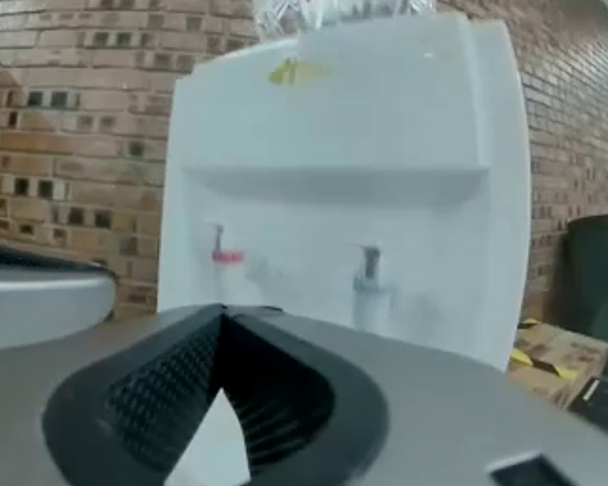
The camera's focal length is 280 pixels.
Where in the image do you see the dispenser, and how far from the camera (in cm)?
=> <345, 180>, 22.1 cm
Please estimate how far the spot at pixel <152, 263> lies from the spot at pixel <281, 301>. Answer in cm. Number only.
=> 52.0
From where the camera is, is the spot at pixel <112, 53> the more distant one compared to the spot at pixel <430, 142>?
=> Yes.
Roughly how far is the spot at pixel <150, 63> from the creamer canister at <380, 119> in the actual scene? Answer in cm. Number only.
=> Not in view.
